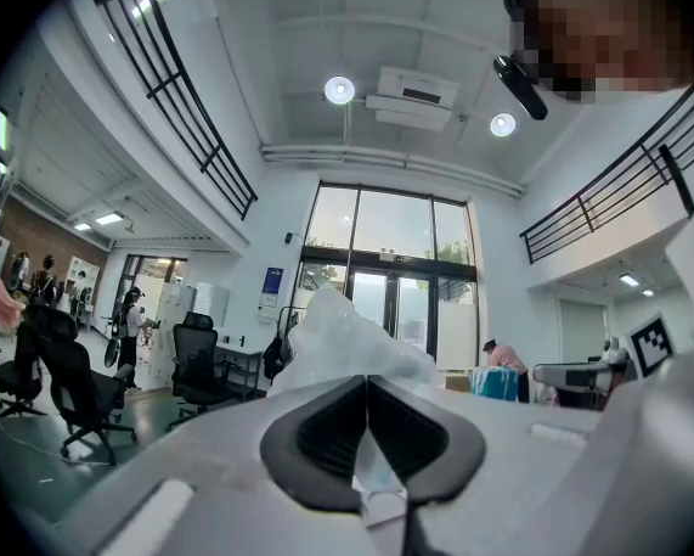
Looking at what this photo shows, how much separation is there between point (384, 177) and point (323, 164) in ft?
4.20

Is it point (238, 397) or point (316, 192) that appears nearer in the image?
point (238, 397)

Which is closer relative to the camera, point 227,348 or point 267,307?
point 227,348

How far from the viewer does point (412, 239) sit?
3.29m

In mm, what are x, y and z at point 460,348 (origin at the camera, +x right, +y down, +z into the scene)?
(1915, 1207, 2676)

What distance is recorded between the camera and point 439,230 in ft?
10.97

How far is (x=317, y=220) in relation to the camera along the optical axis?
3.44 meters

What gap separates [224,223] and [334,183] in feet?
7.75

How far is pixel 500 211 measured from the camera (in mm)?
3124

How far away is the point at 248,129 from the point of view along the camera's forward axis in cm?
263.8

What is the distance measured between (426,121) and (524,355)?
4.59 metres

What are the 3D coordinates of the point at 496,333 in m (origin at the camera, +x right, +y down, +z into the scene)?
(2.498, 0.938, 2.446)

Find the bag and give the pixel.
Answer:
[344,338]

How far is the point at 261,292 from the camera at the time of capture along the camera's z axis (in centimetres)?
279.7

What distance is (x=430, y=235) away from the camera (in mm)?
3309

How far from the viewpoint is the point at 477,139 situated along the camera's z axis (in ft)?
9.56

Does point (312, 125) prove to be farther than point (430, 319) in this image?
Yes

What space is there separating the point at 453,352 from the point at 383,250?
216.9cm
